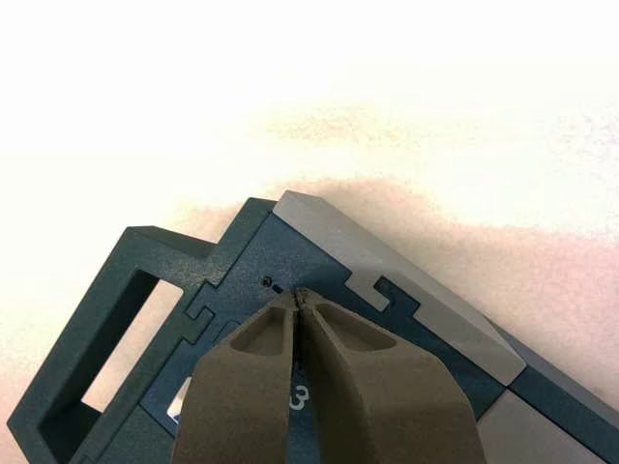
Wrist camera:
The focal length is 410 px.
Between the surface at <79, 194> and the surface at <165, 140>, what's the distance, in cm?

about 7.6 centimetres

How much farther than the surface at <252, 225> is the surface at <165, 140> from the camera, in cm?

about 9.7 centimetres

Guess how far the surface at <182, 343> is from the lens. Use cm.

about 16.7 centimetres

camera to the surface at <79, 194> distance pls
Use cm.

about 27.2 centimetres

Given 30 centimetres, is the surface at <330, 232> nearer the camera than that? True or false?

true

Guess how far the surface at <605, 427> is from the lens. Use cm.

about 14.1 centimetres

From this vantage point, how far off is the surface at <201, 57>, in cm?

about 25.1 centimetres

